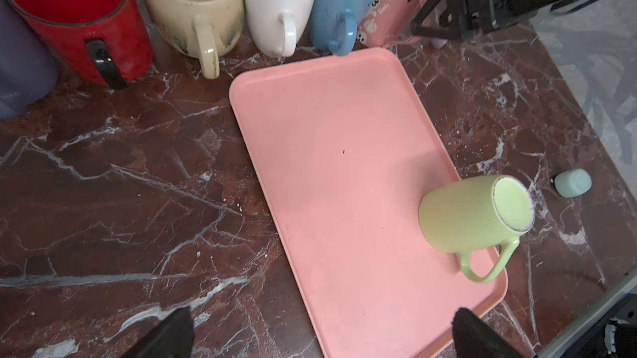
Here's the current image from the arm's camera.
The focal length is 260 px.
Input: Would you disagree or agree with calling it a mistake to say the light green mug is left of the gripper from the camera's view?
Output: agree
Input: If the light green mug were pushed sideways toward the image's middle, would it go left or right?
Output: left
